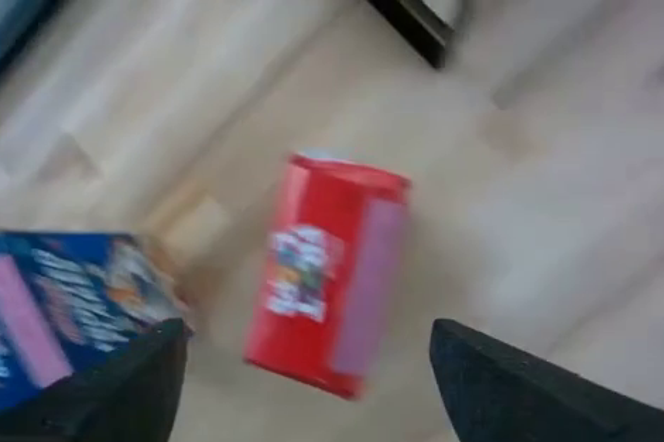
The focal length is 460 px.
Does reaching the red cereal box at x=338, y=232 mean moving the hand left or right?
right

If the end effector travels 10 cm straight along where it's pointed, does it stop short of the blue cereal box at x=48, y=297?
no

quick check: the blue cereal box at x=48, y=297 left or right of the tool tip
left

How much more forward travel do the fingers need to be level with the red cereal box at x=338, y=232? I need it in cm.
3.8 cm

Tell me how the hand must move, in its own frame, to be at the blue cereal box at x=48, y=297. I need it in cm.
9.8 cm to the left, 2.1 cm down, 6.9 cm forward

